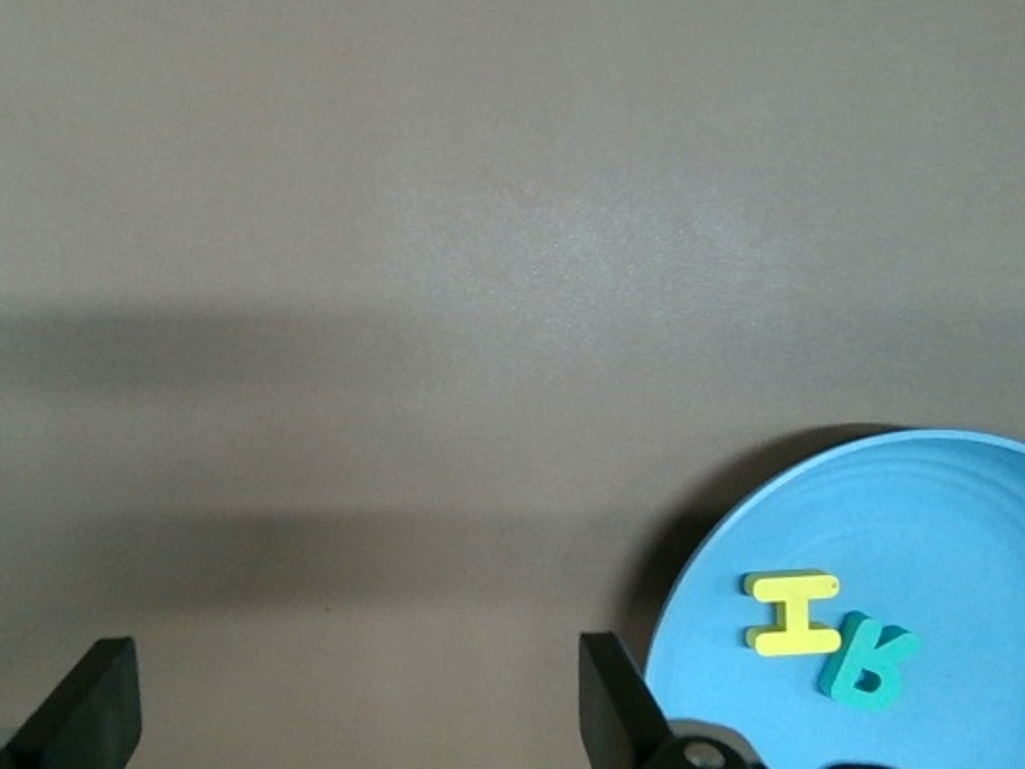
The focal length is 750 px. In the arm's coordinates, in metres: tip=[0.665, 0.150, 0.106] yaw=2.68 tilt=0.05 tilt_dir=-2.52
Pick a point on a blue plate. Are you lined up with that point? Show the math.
Blue plate: at (927, 543)
Spot straight below the gripper: (369, 512)
Offset right in the picture ≈ 0.208 m
Offset up in the picture ≈ -0.016 m
Picture right, in the arm's axes = (cos(yaw), sin(yaw)) = (cos(2.68), sin(2.68)) = (-0.895, 0.445)
Picture up, in the arm's axes = (-sin(yaw), cos(yaw)) = (-0.445, -0.895)
Move = offset right × picture right + offset up × picture up = 0.208 × (-0.895, 0.445) + (-0.016) × (-0.445, -0.895) = (-0.179, 0.107) m
Target = tip + move = (0.665, 0.150) + (-0.179, 0.107) = (0.486, 0.257) m
Distance to move = √((-0.179)² + 0.107²) = 0.209 m
Lined up (within 0.02 m)? 0.209 ≥ 0.02, so no
